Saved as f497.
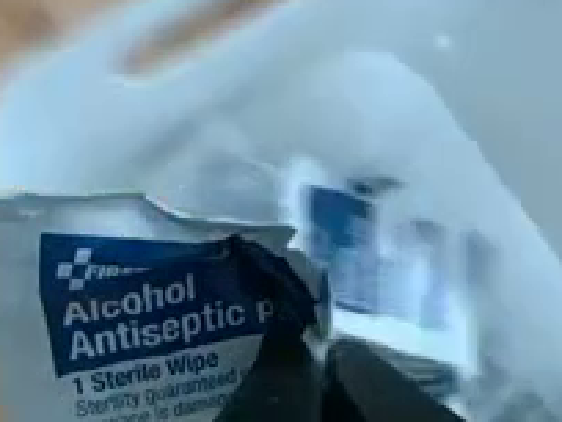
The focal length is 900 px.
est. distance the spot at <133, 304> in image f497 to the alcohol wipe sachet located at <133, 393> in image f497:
1.1 cm
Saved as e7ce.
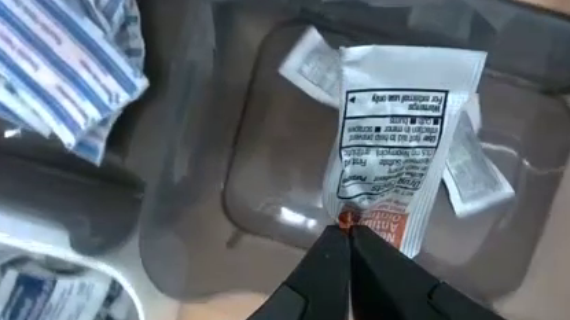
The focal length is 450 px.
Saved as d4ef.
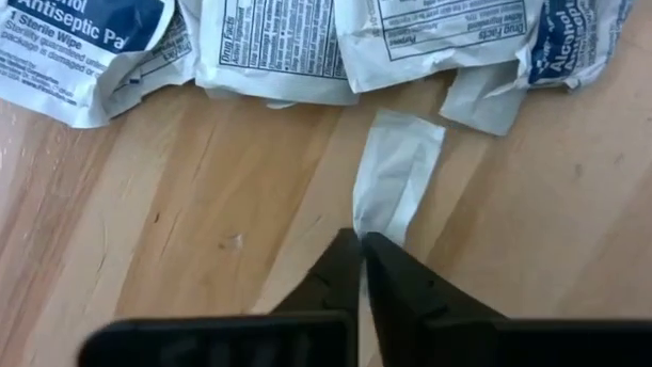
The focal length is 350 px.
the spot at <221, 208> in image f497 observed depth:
23.2 cm
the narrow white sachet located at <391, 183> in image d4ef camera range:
10.3 cm
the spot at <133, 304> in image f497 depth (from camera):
10.9 cm
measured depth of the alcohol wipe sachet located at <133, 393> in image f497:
11.1 cm
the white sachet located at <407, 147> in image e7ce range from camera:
11.0 cm
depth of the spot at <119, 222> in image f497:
11.0 cm
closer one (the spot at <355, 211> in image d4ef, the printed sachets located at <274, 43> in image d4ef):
the printed sachets located at <274, 43> in image d4ef
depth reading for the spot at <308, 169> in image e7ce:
24.6 cm
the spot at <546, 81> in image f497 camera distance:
23.2 cm
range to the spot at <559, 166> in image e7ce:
23.3 cm
